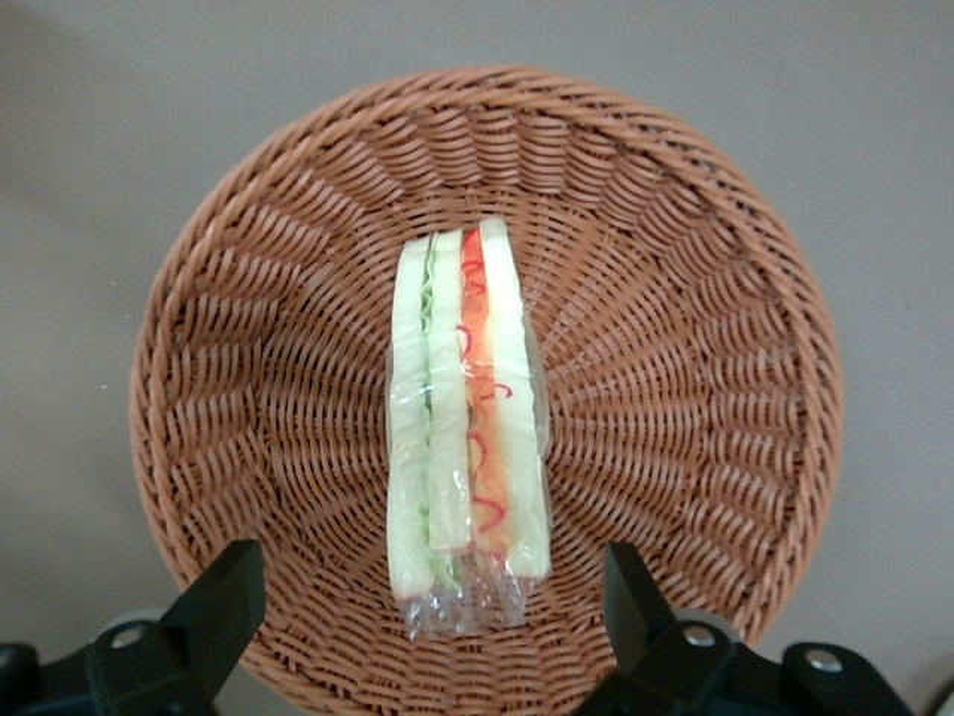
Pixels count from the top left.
Question: What's the straight-line gap from fingertip to the basket located at (699, 375)?
A. 16.9cm B. 9.0cm
Answer: A. 16.9cm

